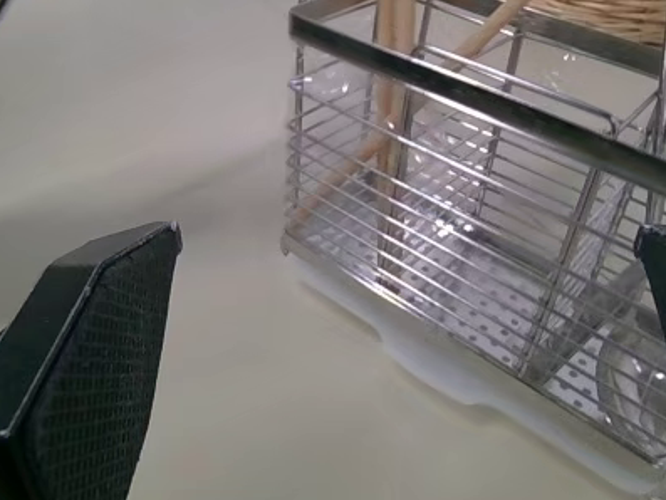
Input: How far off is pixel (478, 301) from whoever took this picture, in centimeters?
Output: 32.5 cm
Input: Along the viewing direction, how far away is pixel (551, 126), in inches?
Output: 7.9 in
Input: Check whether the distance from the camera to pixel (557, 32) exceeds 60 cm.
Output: no
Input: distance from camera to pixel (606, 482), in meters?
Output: 0.273 m
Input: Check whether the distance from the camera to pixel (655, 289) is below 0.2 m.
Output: yes
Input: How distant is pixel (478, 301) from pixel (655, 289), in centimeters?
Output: 22.7 cm
